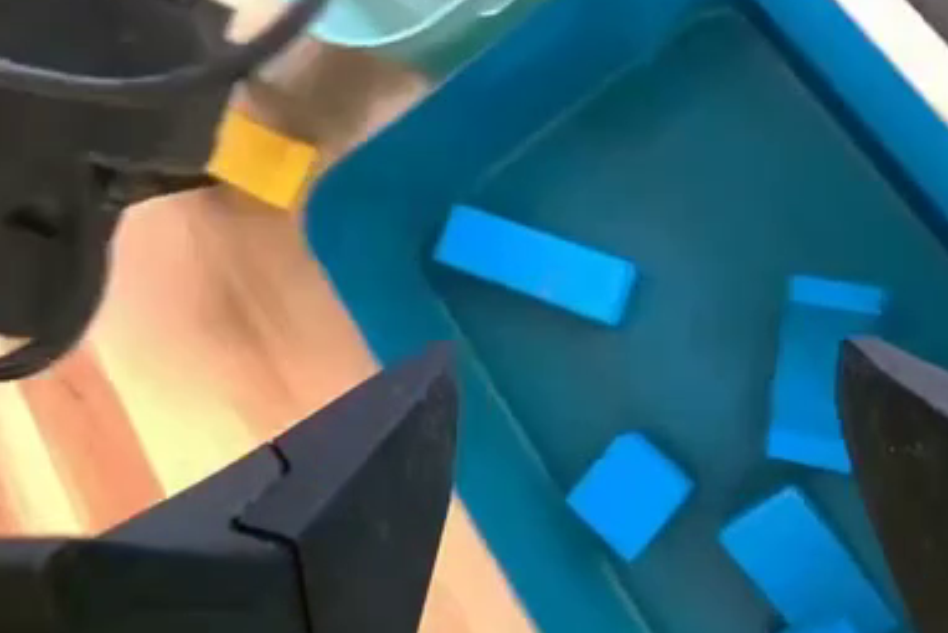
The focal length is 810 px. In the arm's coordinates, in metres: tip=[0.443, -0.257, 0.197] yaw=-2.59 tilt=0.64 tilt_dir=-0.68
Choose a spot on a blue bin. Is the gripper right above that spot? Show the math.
Blue bin: pixel (939, 232)
Going straight down, the gripper lands at: (739, 411)
Error right in the image ≈ 0.073 m
Error up in the image ≈ 0.062 m
Image right, in the arm's axes = (cos(yaw), sin(yaw)) = (cos(-2.59), sin(-2.59)) = (-0.852, -0.524)
Image up, in the arm's axes = (-sin(yaw), cos(yaw)) = (0.524, -0.852)
Move = error right × image right + error up × image up = 0.073 × (-0.852, -0.524) + 0.062 × (0.524, -0.852) = (-0.030, -0.091) m
Target = tip + move = (0.443, -0.257) + (-0.030, -0.091) = (0.413, -0.348) m
Distance to move = √((-0.030)² + (-0.091)²) = 0.096 m
Lined up (within 0.02 m)? 0.096 ≥ 0.02, so no
